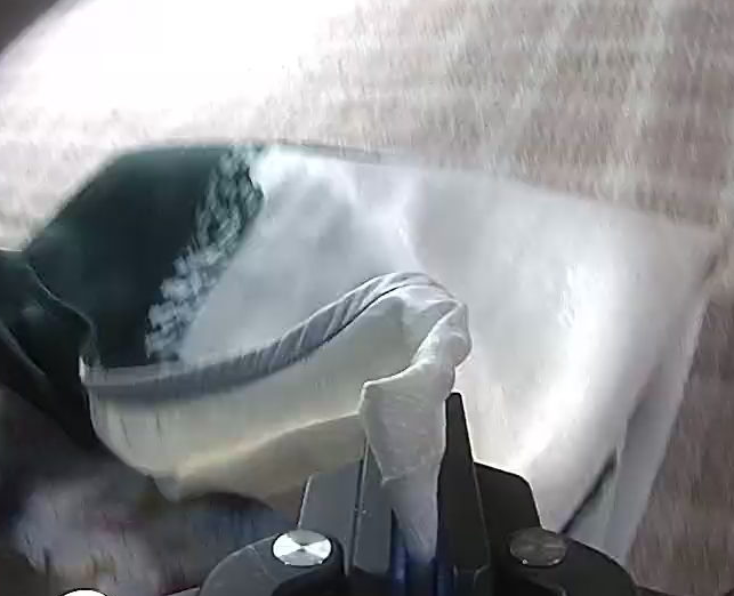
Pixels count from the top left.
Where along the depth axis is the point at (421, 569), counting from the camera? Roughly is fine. About 9 centimetres
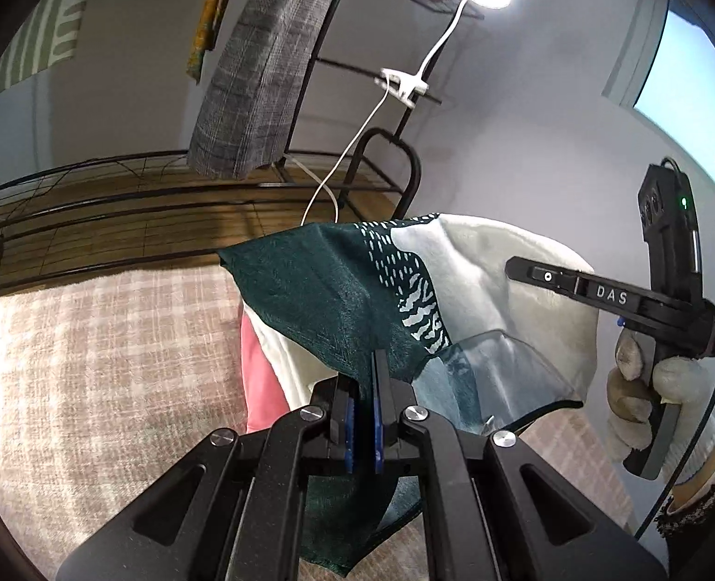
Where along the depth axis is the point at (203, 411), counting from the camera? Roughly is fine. About 19 centimetres
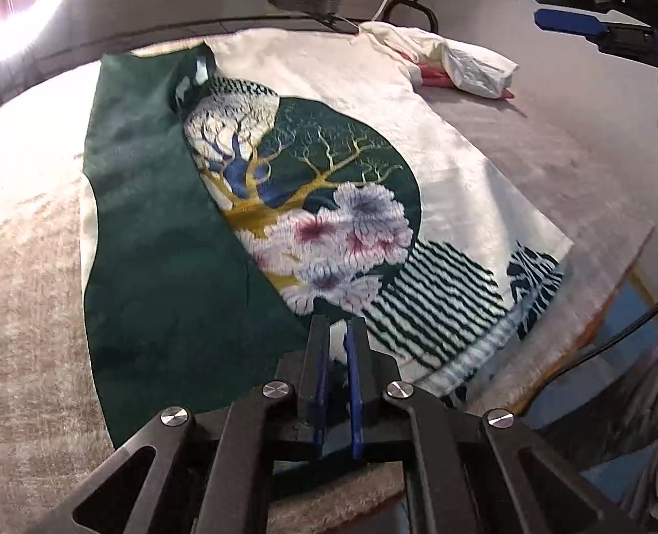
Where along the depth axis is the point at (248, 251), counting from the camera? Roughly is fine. About 20 centimetres
